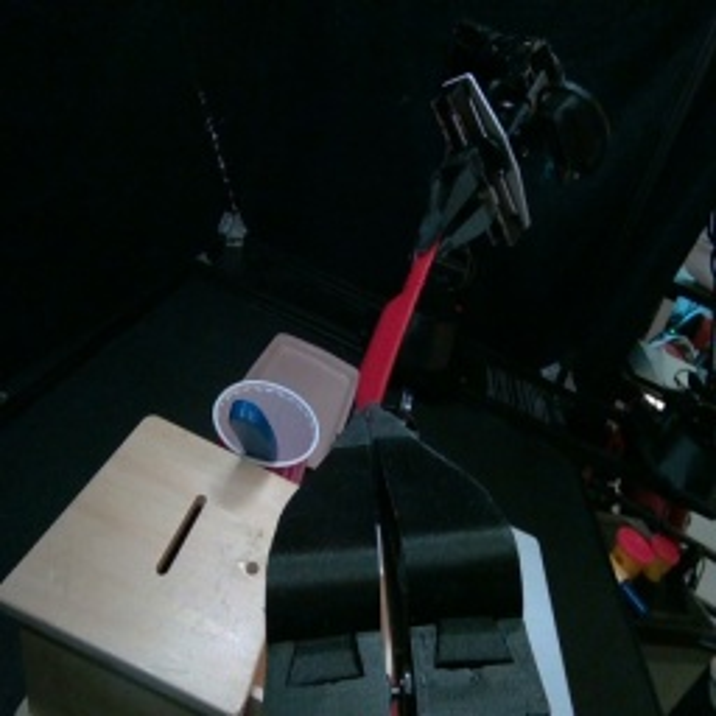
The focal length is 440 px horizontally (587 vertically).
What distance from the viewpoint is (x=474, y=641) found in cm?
7.3

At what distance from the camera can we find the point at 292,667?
7.1cm

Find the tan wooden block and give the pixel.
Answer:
[158, 546]

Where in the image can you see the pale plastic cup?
(275, 423)
